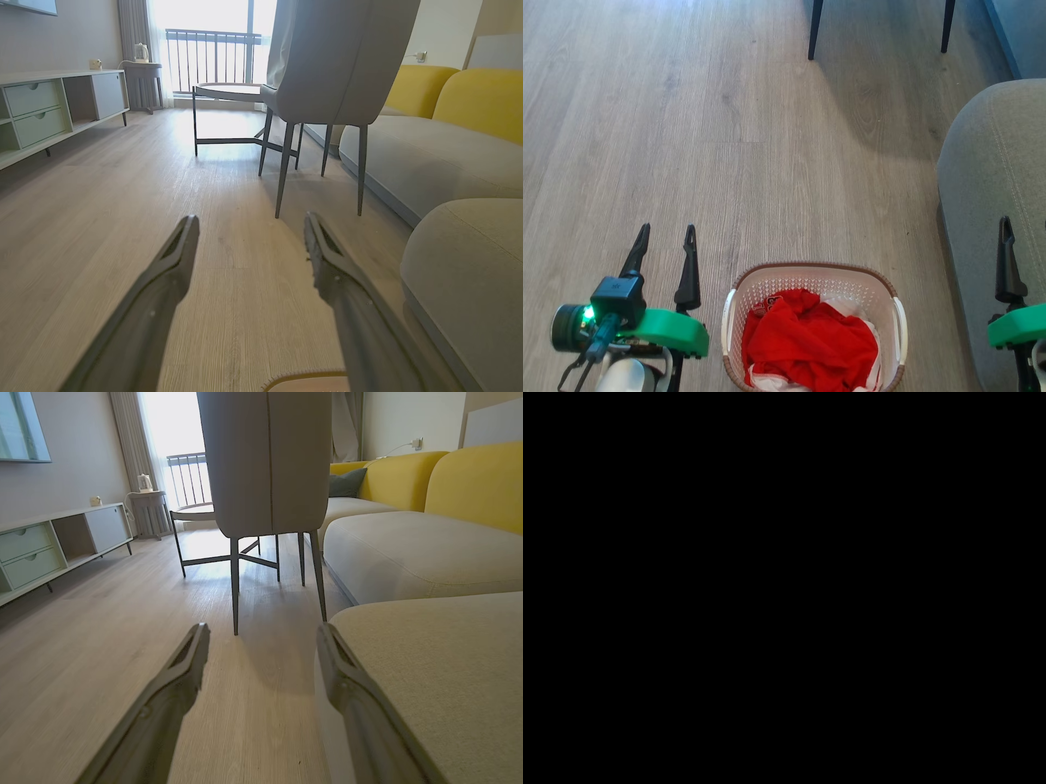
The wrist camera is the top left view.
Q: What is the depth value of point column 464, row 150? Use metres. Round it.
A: 1.0 m.
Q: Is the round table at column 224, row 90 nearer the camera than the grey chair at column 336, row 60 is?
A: No.
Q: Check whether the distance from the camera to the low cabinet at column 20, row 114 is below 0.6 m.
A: No.
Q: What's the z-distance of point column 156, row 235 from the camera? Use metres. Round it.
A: 1.0 m.
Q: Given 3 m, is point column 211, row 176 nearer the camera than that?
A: Yes.
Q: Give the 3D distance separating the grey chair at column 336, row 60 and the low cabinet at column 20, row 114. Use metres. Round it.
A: 1.6 m.
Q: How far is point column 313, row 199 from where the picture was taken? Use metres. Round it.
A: 1.4 m.
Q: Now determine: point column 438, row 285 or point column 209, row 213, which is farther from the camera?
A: Point column 209, row 213.
